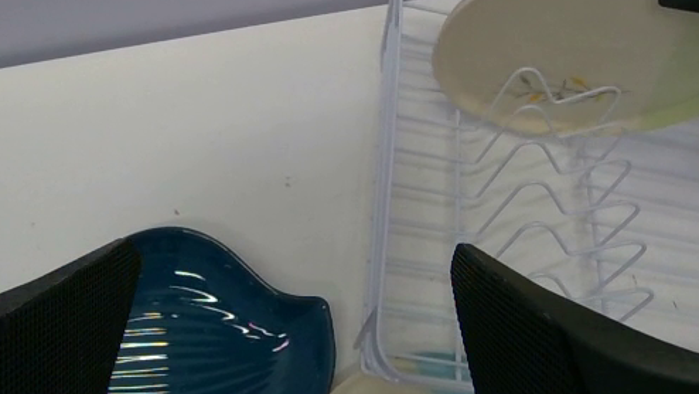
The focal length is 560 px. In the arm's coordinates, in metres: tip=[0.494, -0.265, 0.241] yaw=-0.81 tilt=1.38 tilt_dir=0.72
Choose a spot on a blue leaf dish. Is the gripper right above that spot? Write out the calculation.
Blue leaf dish: at (203, 381)
Spot straight below the gripper: (243, 378)
Gap right in the picture ≈ -0.023 m
Gap up in the picture ≈ -0.003 m
Picture right, in the arm's axes = (cos(yaw), sin(yaw)) = (cos(-0.81), sin(-0.81)) = (0.689, -0.724)
Picture up, in the arm's axes = (-sin(yaw), cos(yaw)) = (0.724, 0.689)
Move = gap right × picture right + gap up × picture up = -0.023 × (0.689, -0.724) + (-0.003) × (0.724, 0.689) = (-0.018, 0.015) m
Target = tip + move = (0.494, -0.265) + (-0.018, 0.015) = (0.476, -0.250) m
Length of the move = √((-0.018)² + 0.015²) = 0.023 m
Lined up (within 0.02 m)? 0.023 ≥ 0.02, so no
